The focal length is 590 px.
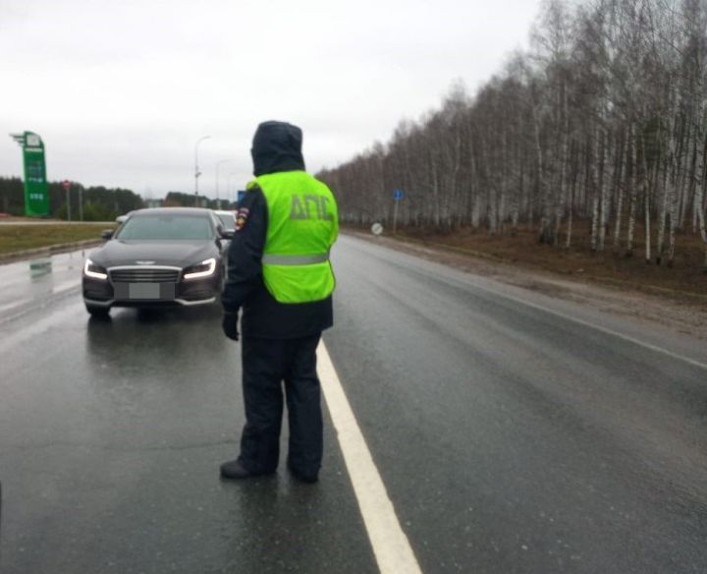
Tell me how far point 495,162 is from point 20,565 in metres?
41.3

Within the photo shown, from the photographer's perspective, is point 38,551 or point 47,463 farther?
point 47,463

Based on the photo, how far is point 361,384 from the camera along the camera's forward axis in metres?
5.39

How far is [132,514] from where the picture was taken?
303cm

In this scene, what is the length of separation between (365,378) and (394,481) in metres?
2.15

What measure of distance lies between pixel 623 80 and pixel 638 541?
20852 millimetres

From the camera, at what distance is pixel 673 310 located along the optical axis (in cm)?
1141

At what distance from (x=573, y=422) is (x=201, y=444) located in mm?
2810

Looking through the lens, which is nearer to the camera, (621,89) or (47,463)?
(47,463)

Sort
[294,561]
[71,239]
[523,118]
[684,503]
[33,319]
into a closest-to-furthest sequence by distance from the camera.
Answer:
1. [294,561]
2. [684,503]
3. [33,319]
4. [71,239]
5. [523,118]

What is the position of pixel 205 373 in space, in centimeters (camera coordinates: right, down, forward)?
(-143, 84, 570)

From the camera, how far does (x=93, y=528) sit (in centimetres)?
289

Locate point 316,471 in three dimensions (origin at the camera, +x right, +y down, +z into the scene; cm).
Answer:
(-22, 108, 346)

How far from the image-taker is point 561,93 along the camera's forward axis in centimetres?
2717

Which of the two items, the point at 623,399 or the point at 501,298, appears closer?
the point at 623,399

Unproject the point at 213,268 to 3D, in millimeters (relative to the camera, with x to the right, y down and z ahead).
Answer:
(-2033, -264, 8578)

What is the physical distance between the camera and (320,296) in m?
3.54

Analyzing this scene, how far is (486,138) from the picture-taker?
142 ft

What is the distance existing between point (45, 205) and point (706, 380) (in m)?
40.0

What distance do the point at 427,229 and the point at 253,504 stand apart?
47.4 meters

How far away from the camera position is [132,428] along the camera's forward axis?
4215 mm

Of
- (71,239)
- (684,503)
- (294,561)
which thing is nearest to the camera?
(294,561)

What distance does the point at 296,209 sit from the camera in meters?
3.35
